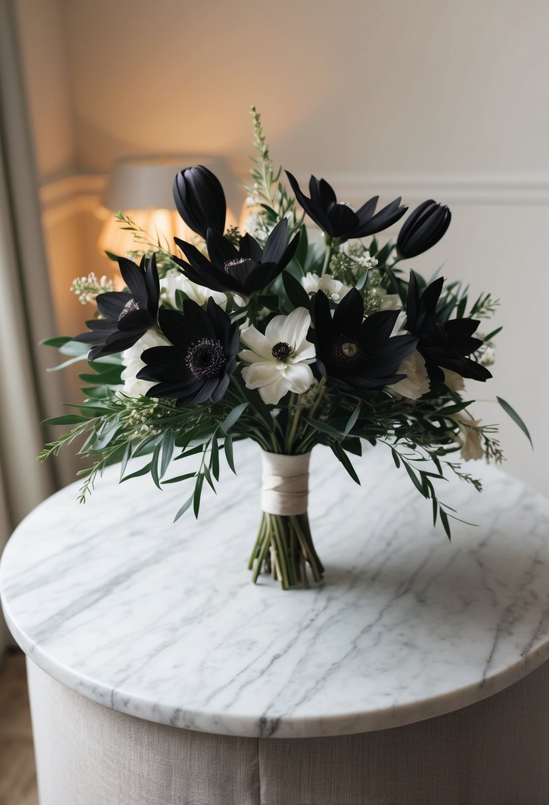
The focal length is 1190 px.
**Question:** Along its longest axis, how long is the black anemone @ 239,260, in centimeters? Tell me briefly.
**Answer:** Taking its longest dimension, the black anemone @ 239,260 measures about 8.7 cm.

**Question:** distance camera the ivory ribbon wrap
(Unit: centimeters) Tell me briefly.
**Answer:** The ivory ribbon wrap appears at a camera distance of 106.9 cm.

**Question:** What's the actual width across the bouquet, in centimeters? Tell me briefly.
**Answer:** The physical width of the bouquet comes out to 39.3 cm.

**Question:** what is distance of the black anemone @ 239,260 to the camera
(Unit: centimeters) Tell me briefly.
**Answer:** In this image, the depth of the black anemone @ 239,260 is roughly 93.4 cm.

**Question:** What's the minimum gripper opening that fits around the ivory ribbon wrap, in centimeters? Tell me briefly.
**Answer:** To grasp the ivory ribbon wrap, the gripper must open about 4.1 cm.

